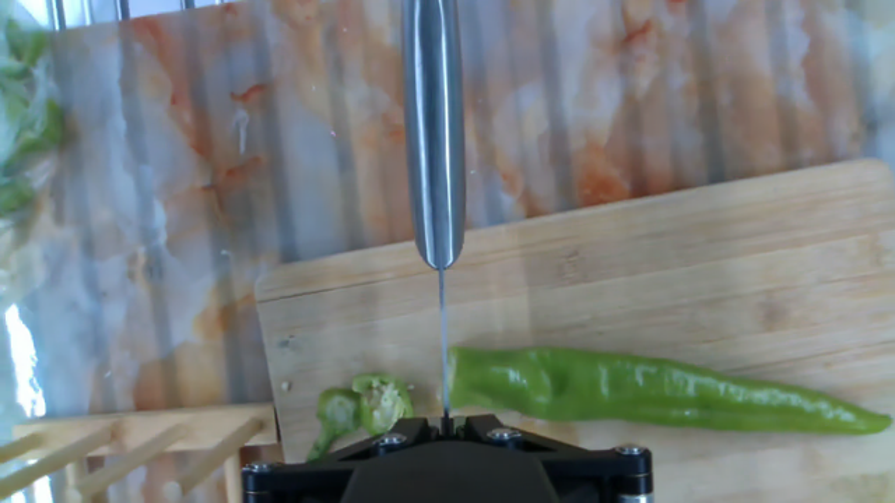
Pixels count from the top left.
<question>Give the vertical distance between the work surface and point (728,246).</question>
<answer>16 mm</answer>
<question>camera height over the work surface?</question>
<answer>354 mm</answer>
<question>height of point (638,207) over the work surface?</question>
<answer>16 mm</answer>
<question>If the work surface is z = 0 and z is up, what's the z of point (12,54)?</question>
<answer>36 mm</answer>
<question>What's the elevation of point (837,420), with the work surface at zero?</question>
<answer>28 mm</answer>
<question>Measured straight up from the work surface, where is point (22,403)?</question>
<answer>0 mm</answer>
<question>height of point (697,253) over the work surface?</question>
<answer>16 mm</answer>
